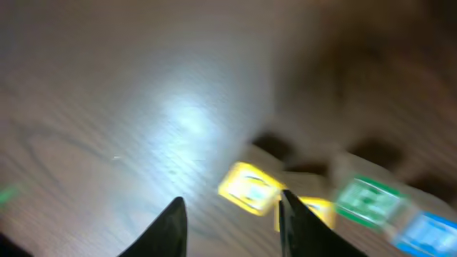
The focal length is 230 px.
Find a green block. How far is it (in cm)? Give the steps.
Position in the image: (368, 202)
Endpoints: (360, 223), (378, 182)
Span in the image = √((378 − 360)² + (223 − 182)²) = 45 px
Actual span ≈ 2.7 cm
Depth = focal length × actual span / span in the image = 230 × 2.7 / 45 = 13.8 cm
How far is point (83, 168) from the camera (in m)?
0.204
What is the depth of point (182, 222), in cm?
7.9
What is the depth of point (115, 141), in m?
0.188
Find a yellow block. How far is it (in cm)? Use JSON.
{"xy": [248, 186], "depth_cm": 14.6}
